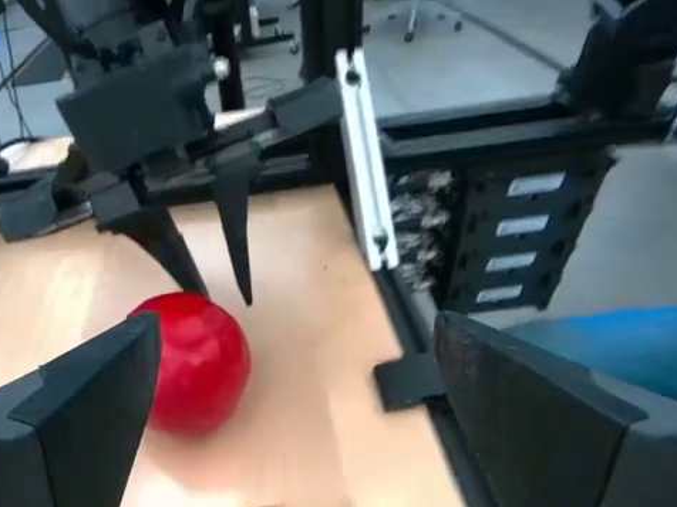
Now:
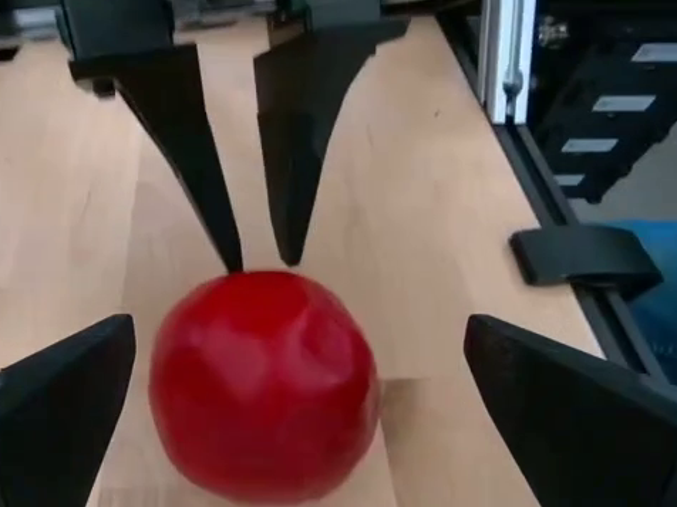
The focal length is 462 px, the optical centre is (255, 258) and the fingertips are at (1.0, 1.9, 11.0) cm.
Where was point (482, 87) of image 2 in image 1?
[361, 241]
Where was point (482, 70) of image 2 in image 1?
[358, 228]
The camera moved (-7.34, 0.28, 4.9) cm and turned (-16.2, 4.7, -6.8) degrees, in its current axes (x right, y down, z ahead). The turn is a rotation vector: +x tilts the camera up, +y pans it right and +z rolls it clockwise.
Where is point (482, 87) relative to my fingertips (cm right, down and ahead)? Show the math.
Match in image 1: (361, 241)
Lens distortion: small
Without the rotation = (361, 241) rotated by (16.2, -4.7, 6.8) degrees = (335, 118)
Parallax in x = 335 − 482 = -147 px
Pixels from centre = 335 − 255 = 80 px
Depth = (focal length × move right − pixels from centre × move ahead) / parallax = (462 × (-7.34) − 80 × 4.9) / (-147) = (-3391.08 − 392) / (-147) = -3783.08 / (-147) = 25.7 cm
Right of the camera ≈ 12.8 cm
Down from the camera ≈ -9.6 cm
Offset = (right, down, depth) − fingertips = (12.8, -9.6, 25.7) − (1.0, 1.9, 11.0) = (11.8, -11.5, 14.7) cm
Between the fingers? no
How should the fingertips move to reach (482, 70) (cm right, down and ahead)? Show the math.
Match in image 1: (358, 228)
Lens distortion: small
Without the rotation = (358, 228) rotated by (16.2, -4.7, 6.8) degrees = (334, 104)
Parallax in x = 334 − 482 = -148 px
Pixels from centre = 334 − 255 = 79 px
Depth = (focal length × move right − pixels from centre × move ahead) / parallax = (462 × (-7.34) − 79 × 4.9) / (-148) = (-3391.08 − 387.1) / (-148) = -3778.18 / (-148) = 25.5 cm
Right of the camera ≈ 12.7 cm
Down from the camera ≈ -10.5 cm
Offset = (right, down, depth) − fingertips = (12.7, -10.5, 25.5) − (1.0, 1.9, 11.0) = (11.7, -12.4, 14.5) cm
Between the fingers? no
